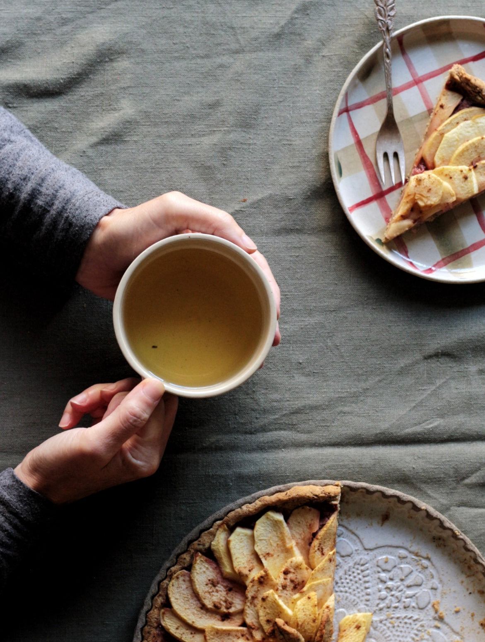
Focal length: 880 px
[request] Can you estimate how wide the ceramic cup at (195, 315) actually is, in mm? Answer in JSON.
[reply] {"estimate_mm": 105}
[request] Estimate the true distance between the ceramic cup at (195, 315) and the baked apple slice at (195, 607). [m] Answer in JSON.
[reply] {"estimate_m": 0.206}
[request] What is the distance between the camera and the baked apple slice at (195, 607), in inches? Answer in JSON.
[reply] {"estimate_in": 24.0}
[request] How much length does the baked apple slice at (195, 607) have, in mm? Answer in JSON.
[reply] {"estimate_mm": 56}
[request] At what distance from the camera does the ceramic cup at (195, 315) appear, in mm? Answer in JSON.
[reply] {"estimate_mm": 573}
